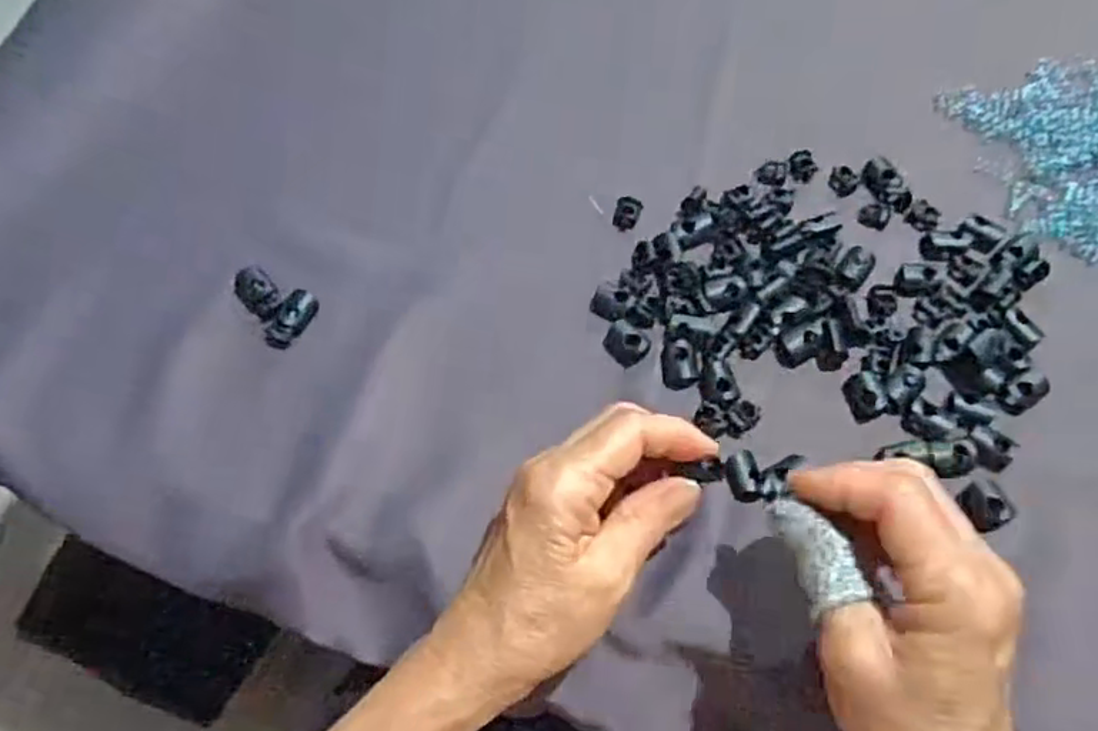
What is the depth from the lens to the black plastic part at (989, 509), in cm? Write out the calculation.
Edges: (969, 482), (1002, 527)
Real size parallel to the image plane ≈ 2.3 cm
Size in pixels = sqrt((1002 - 969)^2 + (527 - 482)^2) = 56 px
Focal length ≈ 840 px
Depth = focal length * real size / size in pixels = 840 * 2.3 / 56 = 34.5 cm
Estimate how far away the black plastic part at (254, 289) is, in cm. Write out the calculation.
Edges: (236, 273), (272, 315)
Real size parallel to the image plane ≈ 2.7 cm
Size in pixels = sqrt((272 - 236)^2 + (315 - 273)^2) = 55 px
Depth = focal length * real size / size in pixels = 840 * 2.7 / 55 = 41.2 cm
